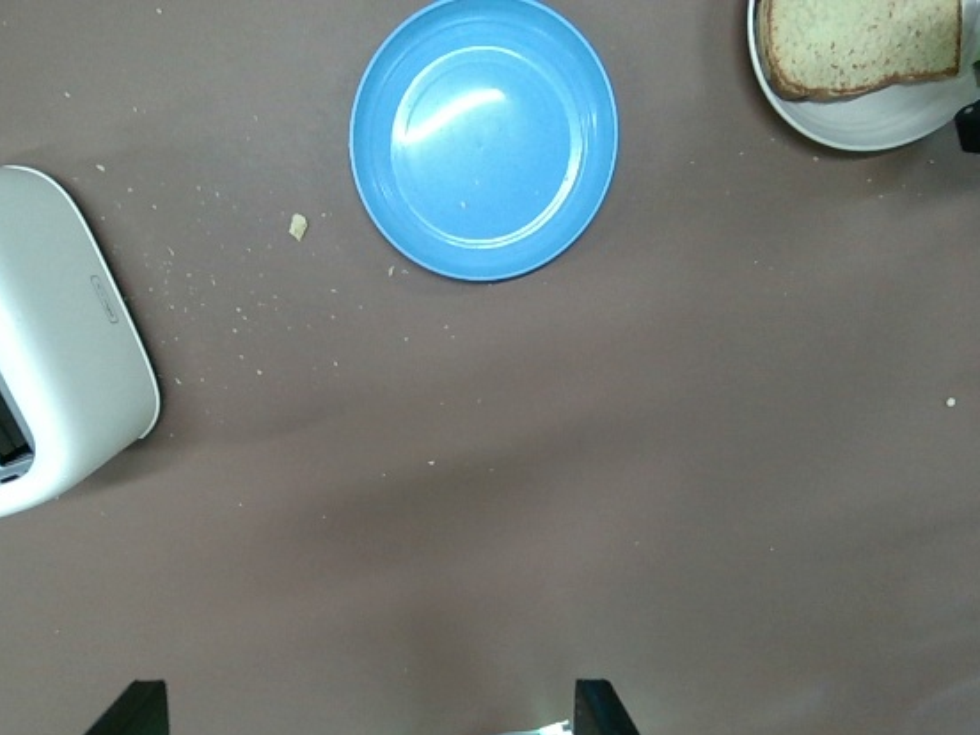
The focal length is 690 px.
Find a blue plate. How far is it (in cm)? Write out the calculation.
Position in the image: (485, 110)
Edge pixels: (350, 140), (616, 140)
Apparent span = 616 - 350 = 266 px
Physical span ≈ 19.9 cm
Depth = focal length × physical span / apparent span = 690 × 19.9 / 266 = 51.6 cm
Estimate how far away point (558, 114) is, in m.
0.515
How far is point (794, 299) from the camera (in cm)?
56.9
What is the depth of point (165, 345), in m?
0.576
